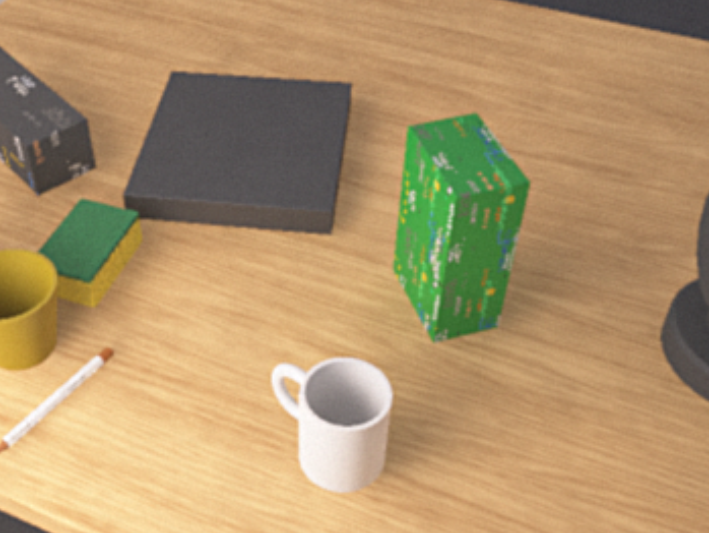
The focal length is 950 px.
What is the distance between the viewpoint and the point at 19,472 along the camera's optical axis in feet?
2.41

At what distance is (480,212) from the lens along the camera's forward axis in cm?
75.6

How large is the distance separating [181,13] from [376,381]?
0.71 metres

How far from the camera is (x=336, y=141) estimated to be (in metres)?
1.01

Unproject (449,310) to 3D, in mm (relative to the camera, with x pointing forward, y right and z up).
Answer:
(828, 81, -37)

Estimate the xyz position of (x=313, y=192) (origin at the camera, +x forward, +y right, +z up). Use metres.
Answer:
(0.945, -0.041, 0.074)

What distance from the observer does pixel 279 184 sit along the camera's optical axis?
95.2cm

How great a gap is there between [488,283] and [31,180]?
481 mm

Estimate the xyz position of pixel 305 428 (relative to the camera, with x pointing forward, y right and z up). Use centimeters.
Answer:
(70.9, -3.7, -12.0)

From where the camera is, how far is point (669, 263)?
0.94 metres

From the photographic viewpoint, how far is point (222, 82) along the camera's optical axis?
42.40 inches

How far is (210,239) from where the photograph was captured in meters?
0.94

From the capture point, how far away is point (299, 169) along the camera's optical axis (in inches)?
38.17

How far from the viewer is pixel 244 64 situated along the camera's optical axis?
1.16 metres
